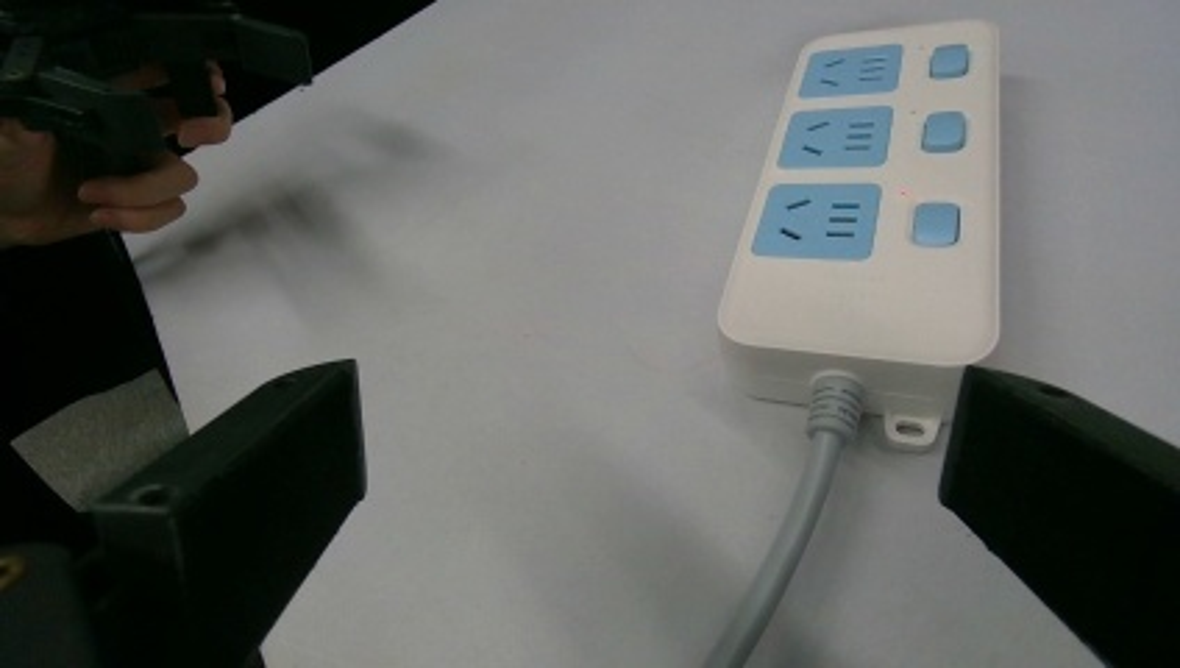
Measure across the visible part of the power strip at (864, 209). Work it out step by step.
Physical size ≈ 7.5 cm
Endpoints: (760, 176), (999, 253)
Size in the image = sqrt((999 - 760)^2 + (253 - 176)^2) = 251 px
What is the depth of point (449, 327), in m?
0.255
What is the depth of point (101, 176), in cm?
29.9
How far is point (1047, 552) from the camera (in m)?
0.076
